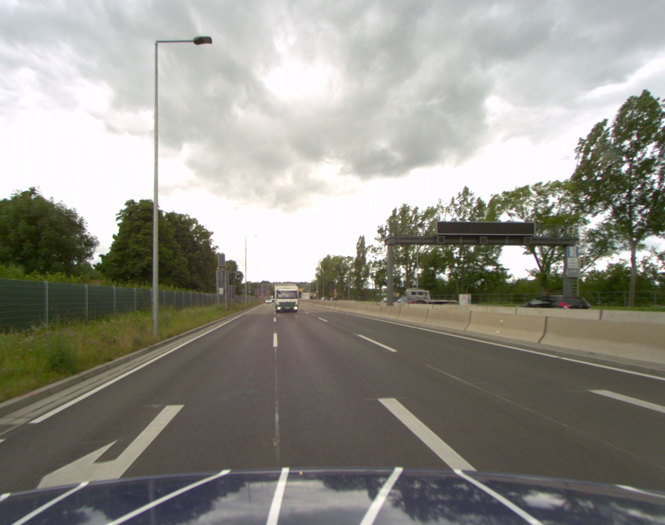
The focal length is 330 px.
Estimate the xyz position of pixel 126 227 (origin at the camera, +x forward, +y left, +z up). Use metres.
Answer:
(35.63, 23.45, 4.02)

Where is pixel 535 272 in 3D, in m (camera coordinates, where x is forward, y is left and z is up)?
(42.82, -23.06, -1.53)

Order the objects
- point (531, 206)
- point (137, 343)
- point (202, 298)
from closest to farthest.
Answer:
point (137, 343) < point (202, 298) < point (531, 206)

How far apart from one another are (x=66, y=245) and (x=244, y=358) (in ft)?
62.1

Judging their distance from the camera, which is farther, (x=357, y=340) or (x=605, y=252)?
(x=605, y=252)

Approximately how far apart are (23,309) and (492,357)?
46.3ft

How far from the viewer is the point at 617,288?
3506 cm

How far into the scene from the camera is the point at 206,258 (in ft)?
169

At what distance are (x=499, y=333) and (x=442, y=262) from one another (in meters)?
48.0

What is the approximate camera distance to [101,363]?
712 cm

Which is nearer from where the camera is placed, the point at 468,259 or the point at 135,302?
the point at 135,302

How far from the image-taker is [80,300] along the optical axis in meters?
12.6

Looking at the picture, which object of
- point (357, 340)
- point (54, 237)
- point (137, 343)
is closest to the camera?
point (137, 343)

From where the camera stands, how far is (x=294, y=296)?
36.7 m

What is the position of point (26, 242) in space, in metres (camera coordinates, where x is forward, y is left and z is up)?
(18.60, 19.05, 1.33)

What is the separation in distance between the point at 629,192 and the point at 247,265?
4234 centimetres

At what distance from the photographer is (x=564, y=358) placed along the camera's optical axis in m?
8.57

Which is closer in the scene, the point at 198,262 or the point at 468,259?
the point at 198,262

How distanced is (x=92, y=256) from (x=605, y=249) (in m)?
49.1

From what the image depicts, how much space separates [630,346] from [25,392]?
1150 centimetres

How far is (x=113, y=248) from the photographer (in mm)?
35638

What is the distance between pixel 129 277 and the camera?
111 feet

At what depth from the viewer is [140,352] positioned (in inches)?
356
